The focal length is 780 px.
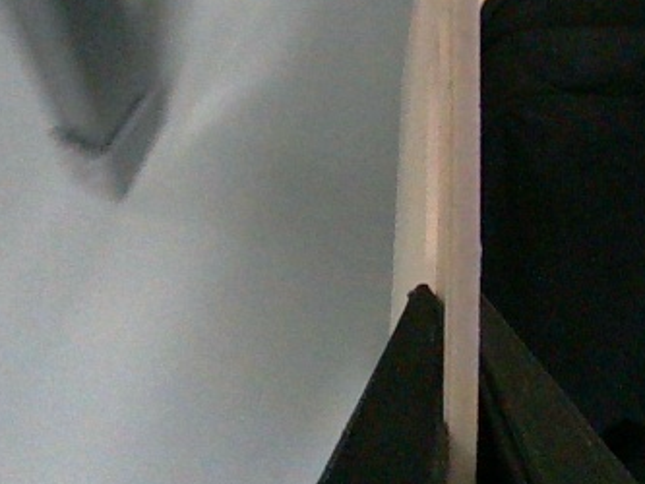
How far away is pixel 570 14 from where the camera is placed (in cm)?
28.1

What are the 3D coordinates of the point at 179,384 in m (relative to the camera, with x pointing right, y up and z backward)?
(-0.063, -0.062, -0.352)

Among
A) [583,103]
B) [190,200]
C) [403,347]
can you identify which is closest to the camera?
[403,347]

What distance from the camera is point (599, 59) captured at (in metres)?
0.277

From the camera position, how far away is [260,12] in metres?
0.352

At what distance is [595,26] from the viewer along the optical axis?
27.8 cm

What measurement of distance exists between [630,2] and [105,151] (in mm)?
233

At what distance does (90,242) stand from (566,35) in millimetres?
224

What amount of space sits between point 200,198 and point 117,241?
42 mm

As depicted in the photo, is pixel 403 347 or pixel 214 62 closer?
pixel 403 347

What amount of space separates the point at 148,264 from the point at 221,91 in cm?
8.5

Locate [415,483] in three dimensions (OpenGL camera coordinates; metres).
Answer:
(0.008, -0.020, -0.067)

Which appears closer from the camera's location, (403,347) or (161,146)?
(403,347)

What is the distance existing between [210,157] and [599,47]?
6.86 inches

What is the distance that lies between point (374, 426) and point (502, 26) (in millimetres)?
244

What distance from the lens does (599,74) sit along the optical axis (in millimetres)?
278

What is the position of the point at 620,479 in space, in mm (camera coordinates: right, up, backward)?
(26, -21, -68)

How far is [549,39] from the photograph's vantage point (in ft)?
0.916

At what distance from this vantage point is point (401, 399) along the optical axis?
7.5 centimetres

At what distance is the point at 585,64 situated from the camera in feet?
0.913

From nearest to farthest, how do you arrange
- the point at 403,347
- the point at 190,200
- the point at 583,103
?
the point at 403,347 < the point at 583,103 < the point at 190,200

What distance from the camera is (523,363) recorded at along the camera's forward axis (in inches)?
3.16

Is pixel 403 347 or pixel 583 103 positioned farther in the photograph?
pixel 583 103
